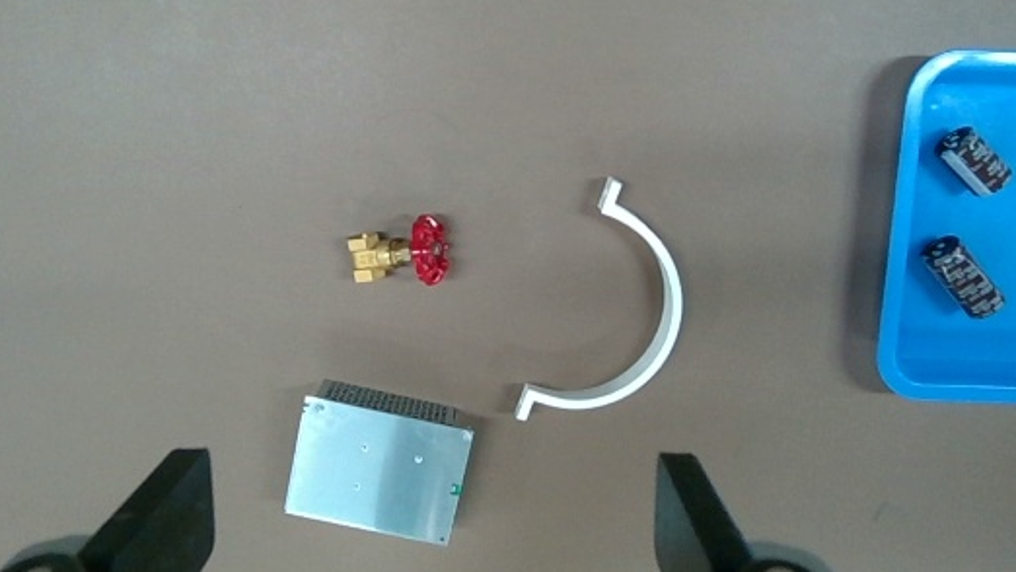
From this photo, how wide is the grey metal box at <382, 458>, in inches? Digits only.
Answer:
5.1
Estimate depth: the red-handled brass valve at <378, 257>. Measure in inches. Digits only.
Answer:
22.1
How far back from the lens is the electrolytic capacitor at <948, 257>, in inches? Digits only.
Answer:
21.8
